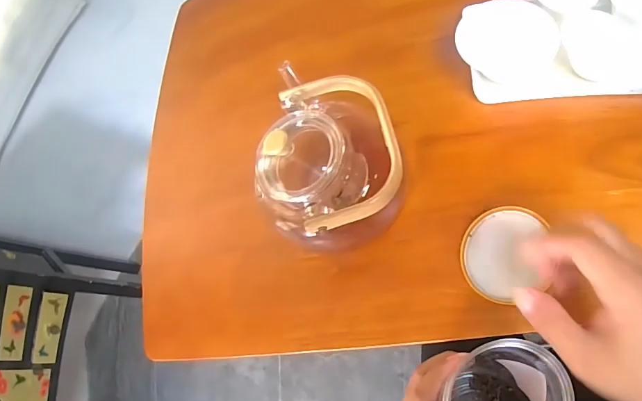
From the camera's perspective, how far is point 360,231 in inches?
15.85

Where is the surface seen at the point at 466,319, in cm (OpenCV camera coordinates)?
(12.3, 10.1, 33.9)

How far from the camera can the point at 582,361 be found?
183 mm

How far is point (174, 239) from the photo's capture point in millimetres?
513

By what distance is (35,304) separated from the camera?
102.4cm

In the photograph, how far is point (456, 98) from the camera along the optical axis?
0.403 meters

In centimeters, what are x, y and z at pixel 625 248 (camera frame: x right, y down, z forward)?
(15.7, 1.9, 18.2)

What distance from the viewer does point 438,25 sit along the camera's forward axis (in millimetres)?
435

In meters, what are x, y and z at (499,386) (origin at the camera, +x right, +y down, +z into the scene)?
(0.154, 0.162, 0.325)

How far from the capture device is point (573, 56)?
337 mm

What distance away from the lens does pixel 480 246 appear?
34.9 cm

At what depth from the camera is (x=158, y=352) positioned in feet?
1.627
